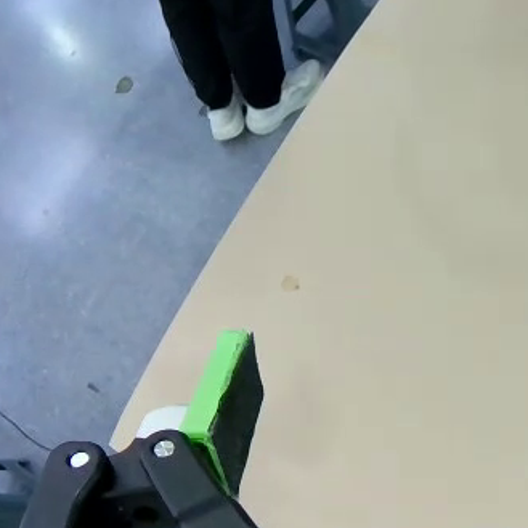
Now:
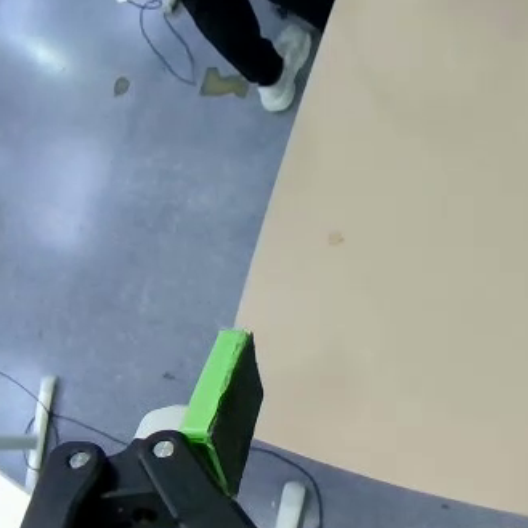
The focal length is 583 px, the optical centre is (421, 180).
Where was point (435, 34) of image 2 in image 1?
[453, 90]
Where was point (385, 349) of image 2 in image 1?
[317, 417]
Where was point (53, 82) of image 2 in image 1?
[59, 64]
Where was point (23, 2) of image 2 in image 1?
out of view
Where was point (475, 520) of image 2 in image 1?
out of view
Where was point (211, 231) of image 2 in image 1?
[173, 254]
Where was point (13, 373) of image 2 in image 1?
out of view
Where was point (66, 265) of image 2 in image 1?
[22, 247]
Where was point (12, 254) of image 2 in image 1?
out of view
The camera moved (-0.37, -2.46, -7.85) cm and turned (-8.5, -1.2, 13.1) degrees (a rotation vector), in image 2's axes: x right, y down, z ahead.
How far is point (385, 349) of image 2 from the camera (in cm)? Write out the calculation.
Same point in image 1: (317, 417)
Lens distortion: too large to triangulate
Estimated depth ≈ 63.7 cm
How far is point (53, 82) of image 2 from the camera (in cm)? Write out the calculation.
Same point in image 1: (59, 64)
Lens distortion: too large to triangulate
Estimated depth ≈ 214.2 cm
